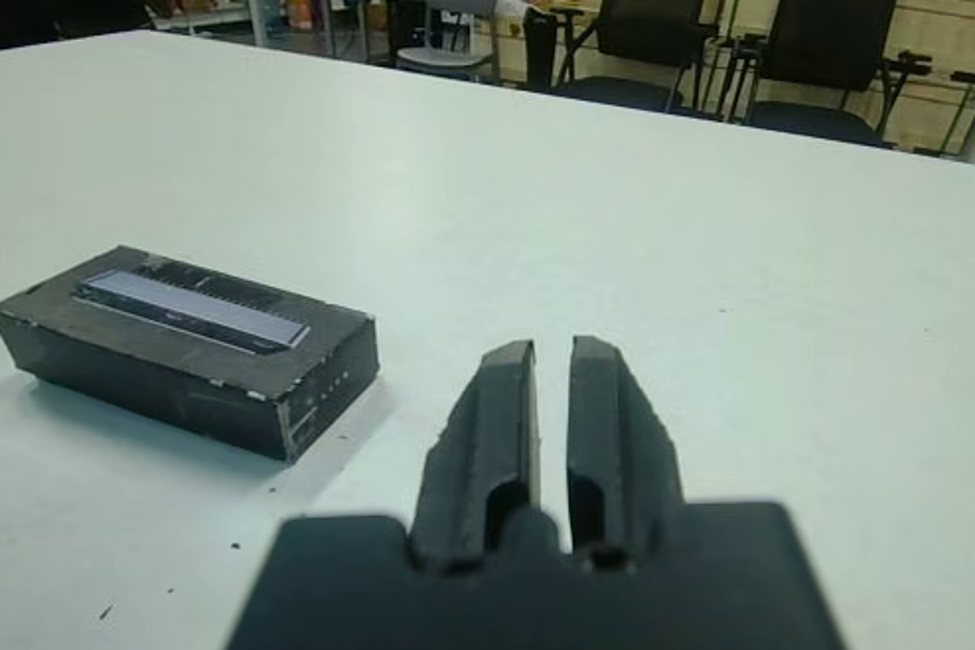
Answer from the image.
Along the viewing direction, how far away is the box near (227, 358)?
194 millimetres

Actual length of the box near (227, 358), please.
126 millimetres

